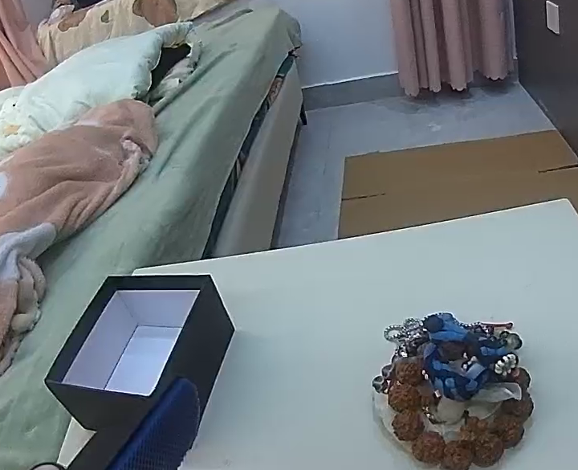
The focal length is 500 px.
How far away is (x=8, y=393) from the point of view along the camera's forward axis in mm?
411

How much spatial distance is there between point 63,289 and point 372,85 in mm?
1586

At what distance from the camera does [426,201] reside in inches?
49.44

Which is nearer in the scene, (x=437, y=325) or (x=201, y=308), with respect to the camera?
(x=437, y=325)

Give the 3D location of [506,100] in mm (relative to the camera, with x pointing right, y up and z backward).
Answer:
(782, 501, -1633)

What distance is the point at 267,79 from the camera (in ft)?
4.152

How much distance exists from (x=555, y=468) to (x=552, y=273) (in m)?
0.169

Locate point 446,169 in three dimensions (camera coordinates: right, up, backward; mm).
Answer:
(447, 190, -1351)

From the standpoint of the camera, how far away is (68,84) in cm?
100.0

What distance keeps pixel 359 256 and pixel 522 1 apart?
1498 mm

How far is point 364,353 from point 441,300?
2.91 inches

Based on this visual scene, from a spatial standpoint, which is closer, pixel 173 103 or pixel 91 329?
pixel 91 329

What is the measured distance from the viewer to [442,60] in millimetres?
1645

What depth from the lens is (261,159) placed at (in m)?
1.107

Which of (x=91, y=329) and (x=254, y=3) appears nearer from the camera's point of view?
(x=91, y=329)

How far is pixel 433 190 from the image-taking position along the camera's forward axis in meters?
1.286

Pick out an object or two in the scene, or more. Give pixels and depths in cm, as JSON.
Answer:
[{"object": "box", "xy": [144, 360], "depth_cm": 39.9}]

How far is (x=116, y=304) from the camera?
41.0 cm
